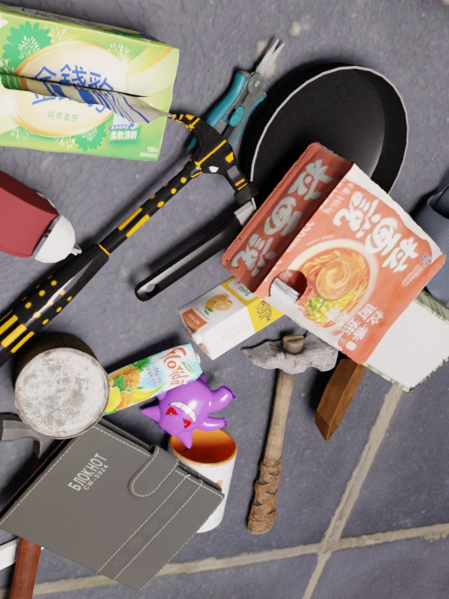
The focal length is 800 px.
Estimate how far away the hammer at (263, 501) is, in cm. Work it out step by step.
Edge pixels: (323, 341), (248, 531)
Physical span parallel to the image plane ≈ 26.9 cm
Span in the image = √((323 − 248)² + (531 − 341)²) = 204 px
Distance from the camera = focal length × physical span ÷ span in the image = 800 × 26.9 ÷ 204 = 105.5 cm
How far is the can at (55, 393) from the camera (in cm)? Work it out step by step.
Edge pixels: (61, 333), (61, 439)
Physical span parallel to the image plane ≈ 10.6 cm
Span in the image = 439 − 333 = 106 px
Distance from the camera = focal length × physical span ÷ span in the image = 800 × 10.6 ÷ 106 = 80.0 cm
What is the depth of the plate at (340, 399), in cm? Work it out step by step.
Edge pixels: (362, 365), (324, 439)
Physical span parallel to the image plane ≈ 10.9 cm
Span in the image = √((362 − 324)² + (439 − 365)²) = 83 px
Distance from the camera = focal length × physical span ÷ span in the image = 800 × 10.9 ÷ 83 = 105.1 cm
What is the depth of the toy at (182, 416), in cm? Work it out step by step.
Edge pixels: (162, 429), (227, 387)
Physical span parallel to the image plane ≈ 9.0 cm
Span in the image = √((227 − 162)² + (429 − 387)²) = 77 px
Distance from the camera = focal length × physical span ÷ span in the image = 800 × 9.0 ÷ 77 = 93.5 cm
